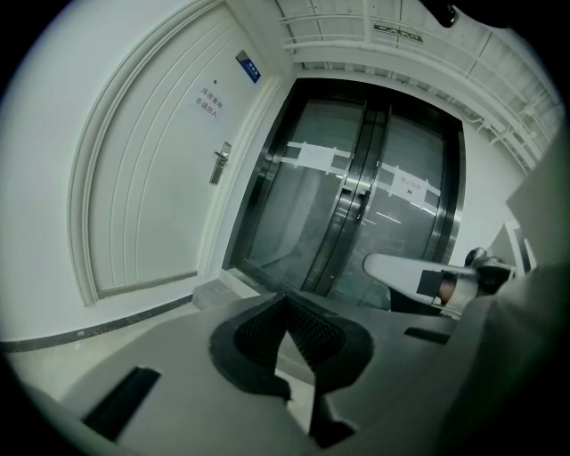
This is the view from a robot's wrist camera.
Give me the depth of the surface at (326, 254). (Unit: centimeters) About 110.0 centimeters.
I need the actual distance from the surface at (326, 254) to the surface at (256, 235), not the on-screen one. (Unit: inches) My estimate is 28.1 inches.
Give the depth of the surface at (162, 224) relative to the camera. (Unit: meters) 0.702 meters from the camera.
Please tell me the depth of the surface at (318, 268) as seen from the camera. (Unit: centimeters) The depth is 112.1 centimeters.
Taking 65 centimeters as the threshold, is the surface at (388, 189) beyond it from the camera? yes
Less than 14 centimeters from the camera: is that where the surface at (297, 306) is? yes
